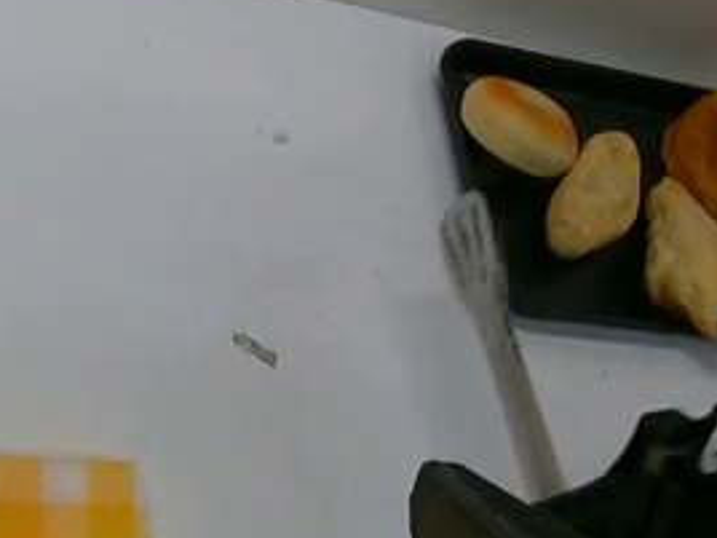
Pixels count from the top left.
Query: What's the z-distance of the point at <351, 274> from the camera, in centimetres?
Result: 69.5
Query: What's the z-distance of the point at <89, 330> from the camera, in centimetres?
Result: 58.4
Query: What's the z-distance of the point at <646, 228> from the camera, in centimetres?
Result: 82.3
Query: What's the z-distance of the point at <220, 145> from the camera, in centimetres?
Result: 69.9
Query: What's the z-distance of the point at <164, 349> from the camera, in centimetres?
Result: 60.0
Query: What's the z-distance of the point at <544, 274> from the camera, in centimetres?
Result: 76.7
